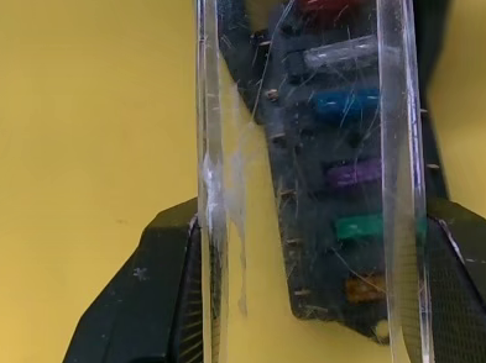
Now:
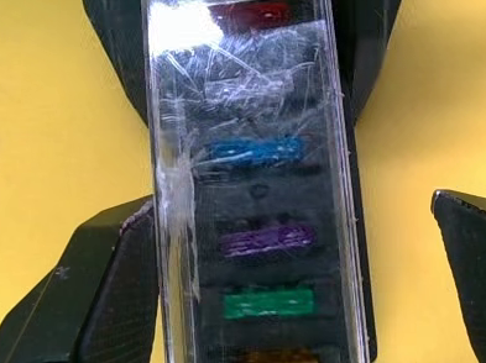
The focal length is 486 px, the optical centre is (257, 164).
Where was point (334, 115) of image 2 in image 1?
[404, 79]
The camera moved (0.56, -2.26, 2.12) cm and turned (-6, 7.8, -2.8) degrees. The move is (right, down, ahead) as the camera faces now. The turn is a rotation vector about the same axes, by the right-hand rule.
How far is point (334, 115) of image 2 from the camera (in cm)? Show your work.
In image 1: (404, 79)
Lens distortion: small
With the camera's turn undone = (404, 79) rotated by (6, -7.8, 2.8) degrees = (342, 35)
Shift in y = 35 - 115 = -80 px
Pixels from centre = 35 - 164 = -129 px
Depth = (focal length × move down - pixels from centre × move ahead) / shift = (486 × (-2.26) - (-129) × 2.12) / (-80) = (-1098.36 - (-273.48)) / (-80) = -824.88 / (-80) = 10.3 cm
